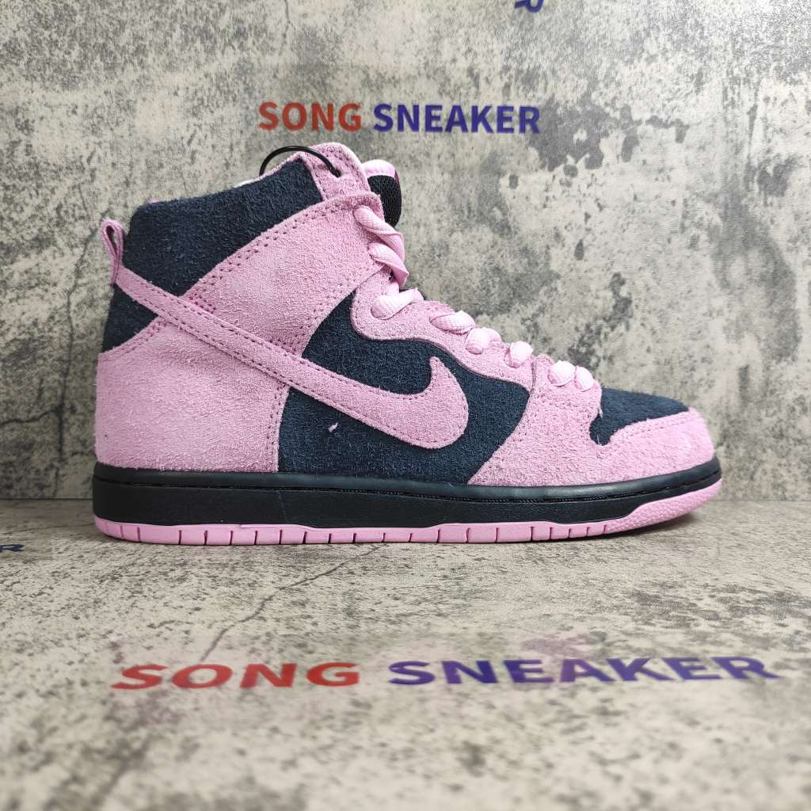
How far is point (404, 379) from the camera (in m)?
0.316
